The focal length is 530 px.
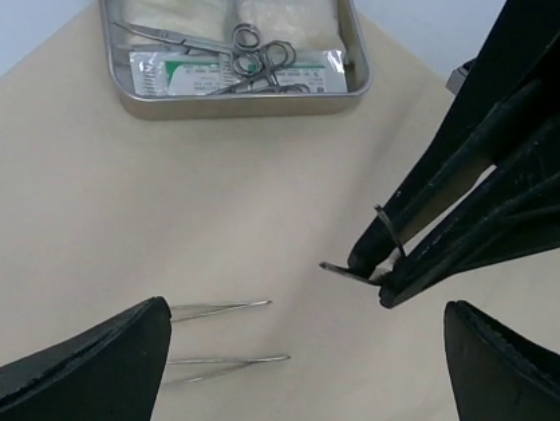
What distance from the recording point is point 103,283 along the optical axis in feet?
1.391

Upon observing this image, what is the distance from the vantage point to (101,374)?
4.14 inches

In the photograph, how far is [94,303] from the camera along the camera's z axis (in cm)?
41.7

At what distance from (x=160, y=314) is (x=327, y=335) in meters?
0.328

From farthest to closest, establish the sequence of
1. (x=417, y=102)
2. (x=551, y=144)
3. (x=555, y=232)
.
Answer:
(x=417, y=102), (x=555, y=232), (x=551, y=144)

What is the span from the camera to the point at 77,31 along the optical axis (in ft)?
1.637

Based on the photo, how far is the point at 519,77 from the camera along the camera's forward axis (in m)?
0.135

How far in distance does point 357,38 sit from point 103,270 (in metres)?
0.326

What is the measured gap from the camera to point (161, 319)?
143 millimetres

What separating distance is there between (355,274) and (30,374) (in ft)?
0.315

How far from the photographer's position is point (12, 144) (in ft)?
1.469

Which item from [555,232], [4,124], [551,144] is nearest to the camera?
[551,144]

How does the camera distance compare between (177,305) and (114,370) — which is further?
(177,305)

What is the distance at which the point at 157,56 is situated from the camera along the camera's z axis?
1.635 ft

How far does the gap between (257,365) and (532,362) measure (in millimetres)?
358

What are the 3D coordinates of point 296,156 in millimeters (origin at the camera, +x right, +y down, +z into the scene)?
(17, -51, 508)

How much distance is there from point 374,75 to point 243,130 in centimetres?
16.3

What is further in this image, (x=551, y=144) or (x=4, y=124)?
(x=4, y=124)

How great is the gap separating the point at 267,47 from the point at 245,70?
0.033 meters

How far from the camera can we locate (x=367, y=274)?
16.0cm

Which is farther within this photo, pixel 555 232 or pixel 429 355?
pixel 429 355

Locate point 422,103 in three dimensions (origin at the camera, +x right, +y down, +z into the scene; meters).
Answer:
(0.155, -0.115, 0.569)

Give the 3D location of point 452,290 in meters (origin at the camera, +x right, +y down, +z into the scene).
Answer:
(0.167, 0.077, 0.496)
